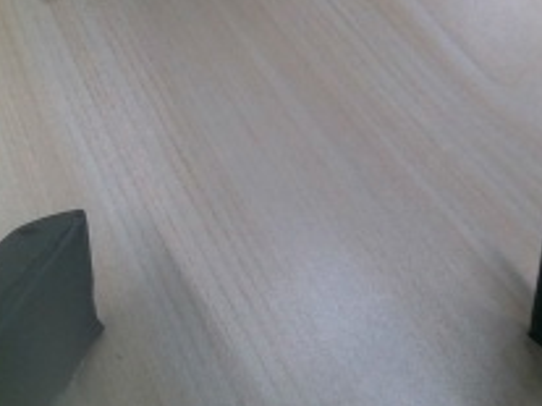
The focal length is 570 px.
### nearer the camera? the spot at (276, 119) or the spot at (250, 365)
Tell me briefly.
Should be the spot at (250, 365).

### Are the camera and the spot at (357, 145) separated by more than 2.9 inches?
yes

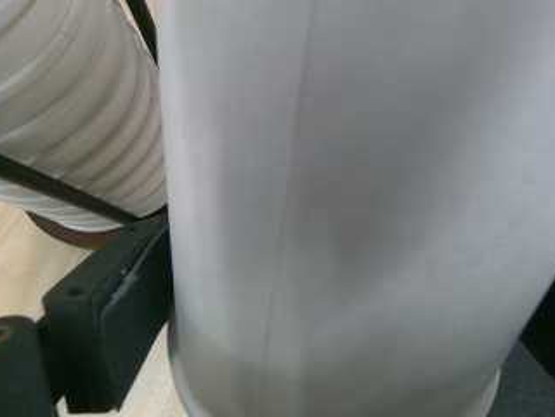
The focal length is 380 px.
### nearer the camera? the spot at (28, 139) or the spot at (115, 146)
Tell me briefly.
Should be the spot at (28, 139).

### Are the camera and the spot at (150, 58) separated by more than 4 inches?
yes

